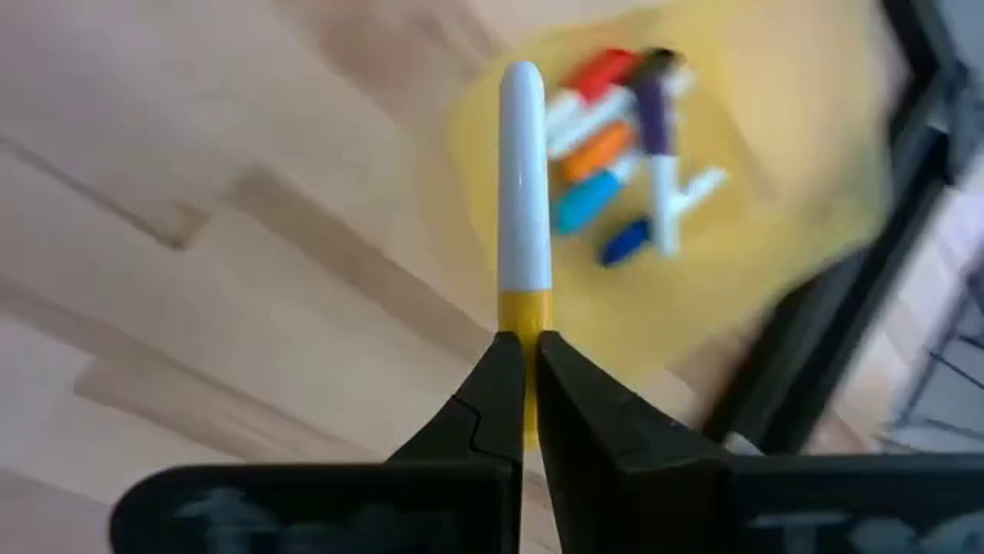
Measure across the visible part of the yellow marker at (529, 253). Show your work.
Actual size: about 1.1 cm
Opposite edges: (498, 253), (549, 253)
Size in pixels = 549 - 498 = 51 px
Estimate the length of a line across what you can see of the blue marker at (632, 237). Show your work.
Actual size: about 3.2 cm
Opposite edges: (602, 264), (651, 221)
Size in pixels = sqrt((651 - 602)^2 + (264 - 221)^2) = 65 px
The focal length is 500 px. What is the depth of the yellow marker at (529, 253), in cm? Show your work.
Depth = focal length * actual size / size in pixels = 500 * 1.1 / 51 = 10.8 cm
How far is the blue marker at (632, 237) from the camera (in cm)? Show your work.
Depth = focal length * actual size / size in pixels = 500 * 3.2 / 65 = 24.6 cm
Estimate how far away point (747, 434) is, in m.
0.30
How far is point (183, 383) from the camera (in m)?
0.18
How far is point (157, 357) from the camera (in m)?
0.18
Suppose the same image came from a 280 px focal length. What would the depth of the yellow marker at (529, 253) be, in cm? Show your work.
Depth = focal length * actual size / size in pixels = 280 * 1.1 / 51 = 6.0 cm
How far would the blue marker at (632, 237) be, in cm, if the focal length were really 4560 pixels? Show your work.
Depth = focal length * actual size / size in pixels = 4560 * 3.2 / 65 = 224.5 cm
